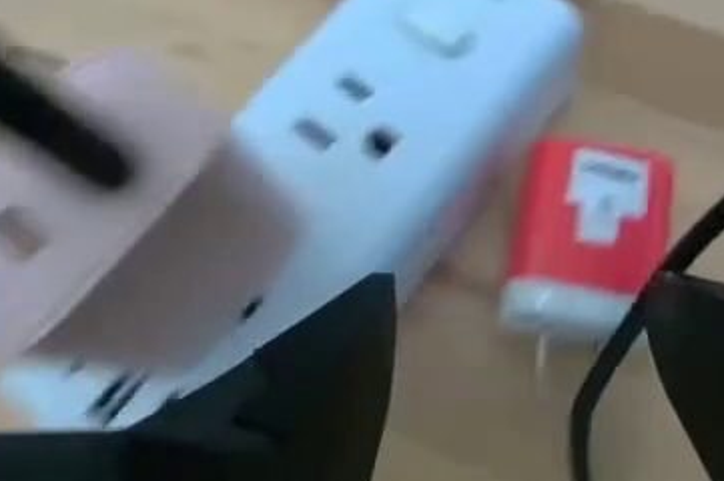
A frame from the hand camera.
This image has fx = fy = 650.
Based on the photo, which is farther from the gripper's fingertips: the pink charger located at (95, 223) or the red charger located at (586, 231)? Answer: the pink charger
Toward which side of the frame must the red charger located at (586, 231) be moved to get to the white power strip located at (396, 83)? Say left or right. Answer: left
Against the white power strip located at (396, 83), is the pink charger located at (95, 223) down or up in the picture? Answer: down
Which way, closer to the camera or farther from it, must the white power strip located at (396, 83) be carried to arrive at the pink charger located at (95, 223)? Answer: closer
